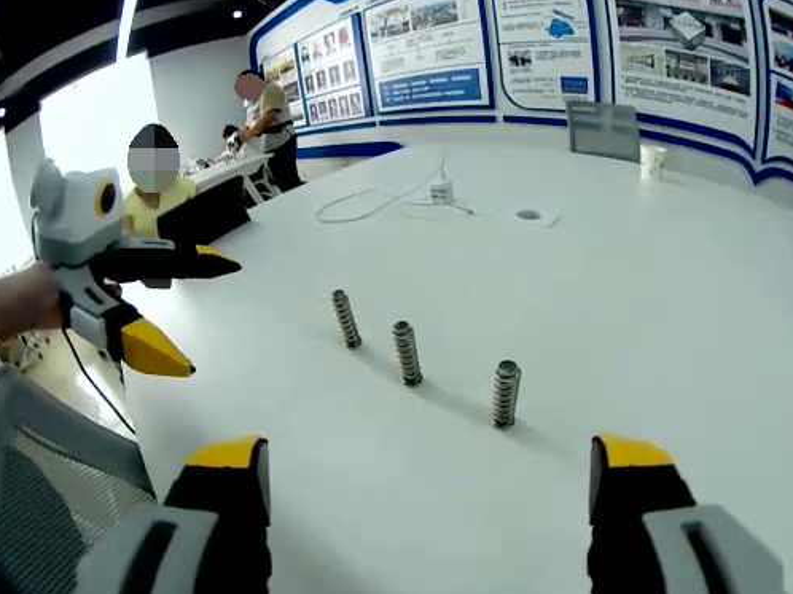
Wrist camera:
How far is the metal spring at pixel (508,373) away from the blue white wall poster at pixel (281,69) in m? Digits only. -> 4.508
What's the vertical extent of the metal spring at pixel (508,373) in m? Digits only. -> 0.058
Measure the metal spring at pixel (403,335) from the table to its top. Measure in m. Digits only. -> 0.057
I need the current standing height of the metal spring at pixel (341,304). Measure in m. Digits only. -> 0.054
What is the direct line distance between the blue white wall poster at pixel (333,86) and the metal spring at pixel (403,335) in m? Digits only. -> 3.528
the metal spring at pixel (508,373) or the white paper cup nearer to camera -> metal spring
